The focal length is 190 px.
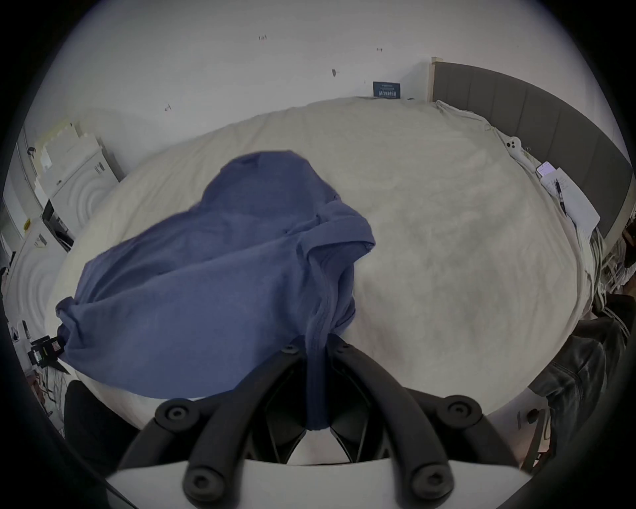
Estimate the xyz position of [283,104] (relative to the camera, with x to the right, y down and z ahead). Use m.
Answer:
(-0.195, -0.832, 0.815)

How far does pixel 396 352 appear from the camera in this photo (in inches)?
4.86

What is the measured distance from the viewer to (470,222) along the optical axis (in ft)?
0.62

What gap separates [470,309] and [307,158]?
0.33 meters

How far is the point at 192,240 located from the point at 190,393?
0.600ft

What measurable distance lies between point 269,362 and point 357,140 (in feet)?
1.37

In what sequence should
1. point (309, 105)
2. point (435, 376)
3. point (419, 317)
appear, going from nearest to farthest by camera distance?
point (435, 376) → point (419, 317) → point (309, 105)

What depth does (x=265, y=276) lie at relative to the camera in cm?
16.8

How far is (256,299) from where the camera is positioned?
15.9 cm

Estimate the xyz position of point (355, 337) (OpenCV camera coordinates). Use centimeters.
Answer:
(2.9, 6.4, 13.5)

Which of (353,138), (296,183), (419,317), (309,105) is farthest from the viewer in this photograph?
(309,105)

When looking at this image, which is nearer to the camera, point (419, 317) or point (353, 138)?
point (419, 317)

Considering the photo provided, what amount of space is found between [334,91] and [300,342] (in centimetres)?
118.6

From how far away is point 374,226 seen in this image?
0.20 m

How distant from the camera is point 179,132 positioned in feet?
2.57

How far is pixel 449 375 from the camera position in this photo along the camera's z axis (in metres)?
0.10

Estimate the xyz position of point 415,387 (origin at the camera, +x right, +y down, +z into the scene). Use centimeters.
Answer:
(7.2, 9.8, 10.5)

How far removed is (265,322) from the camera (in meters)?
0.15

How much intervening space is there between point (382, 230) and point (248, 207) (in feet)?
0.55

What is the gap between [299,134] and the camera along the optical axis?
408 mm

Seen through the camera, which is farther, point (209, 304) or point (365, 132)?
point (365, 132)

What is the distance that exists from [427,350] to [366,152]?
325 mm

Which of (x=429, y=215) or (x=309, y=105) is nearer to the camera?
(x=429, y=215)
